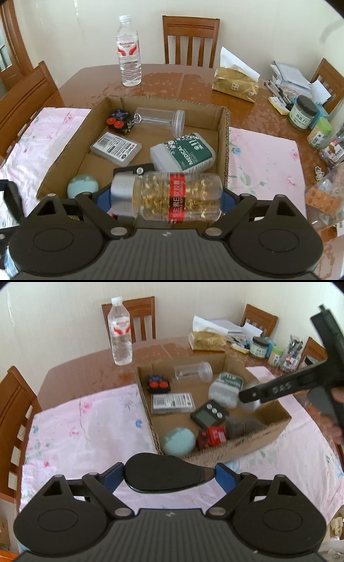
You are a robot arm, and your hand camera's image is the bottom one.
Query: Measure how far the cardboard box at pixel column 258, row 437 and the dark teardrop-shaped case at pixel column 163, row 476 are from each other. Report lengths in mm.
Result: Around 174 mm.
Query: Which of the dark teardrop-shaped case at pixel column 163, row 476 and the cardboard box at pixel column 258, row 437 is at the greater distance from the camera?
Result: That would be the cardboard box.
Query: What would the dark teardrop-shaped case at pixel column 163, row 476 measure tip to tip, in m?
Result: around 0.078 m
